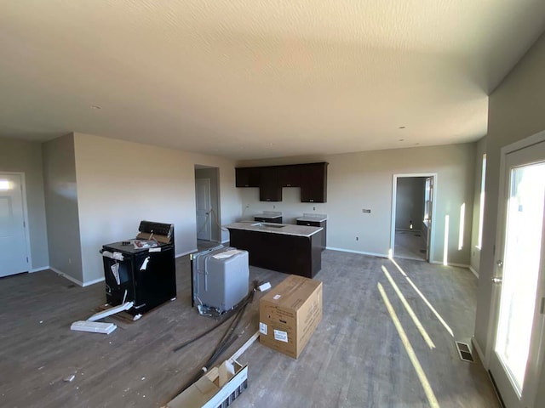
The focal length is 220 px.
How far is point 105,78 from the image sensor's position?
74.5 inches

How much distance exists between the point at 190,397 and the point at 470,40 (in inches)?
123

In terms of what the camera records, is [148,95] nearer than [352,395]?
No

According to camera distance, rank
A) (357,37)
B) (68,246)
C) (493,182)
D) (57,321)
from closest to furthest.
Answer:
(357,37) < (493,182) < (57,321) < (68,246)

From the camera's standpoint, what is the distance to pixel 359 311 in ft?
9.89

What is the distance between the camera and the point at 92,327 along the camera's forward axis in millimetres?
2604

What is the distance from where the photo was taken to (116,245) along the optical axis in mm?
3051

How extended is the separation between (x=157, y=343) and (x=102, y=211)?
2799 millimetres

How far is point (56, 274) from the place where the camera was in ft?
14.2

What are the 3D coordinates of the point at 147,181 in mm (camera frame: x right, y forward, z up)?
(-2635, 4715, 477)

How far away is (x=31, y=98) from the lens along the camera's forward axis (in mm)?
2299

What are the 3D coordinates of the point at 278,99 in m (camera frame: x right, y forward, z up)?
(0.07, 2.38, 1.11)

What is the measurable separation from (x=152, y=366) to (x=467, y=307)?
399 cm

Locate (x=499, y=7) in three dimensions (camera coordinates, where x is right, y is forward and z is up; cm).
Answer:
(116, 114, 101)

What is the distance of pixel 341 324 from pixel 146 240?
9.40 ft

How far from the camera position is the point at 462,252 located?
4691 millimetres

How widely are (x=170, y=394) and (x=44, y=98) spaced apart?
3092 mm

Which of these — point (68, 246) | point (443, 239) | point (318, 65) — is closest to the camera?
point (318, 65)

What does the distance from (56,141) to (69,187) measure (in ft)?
3.18

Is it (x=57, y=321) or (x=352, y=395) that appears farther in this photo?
(x=57, y=321)

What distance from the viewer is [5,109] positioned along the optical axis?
2.59m

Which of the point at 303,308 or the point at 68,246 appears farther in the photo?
the point at 68,246

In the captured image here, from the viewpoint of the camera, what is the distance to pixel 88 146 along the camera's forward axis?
378cm
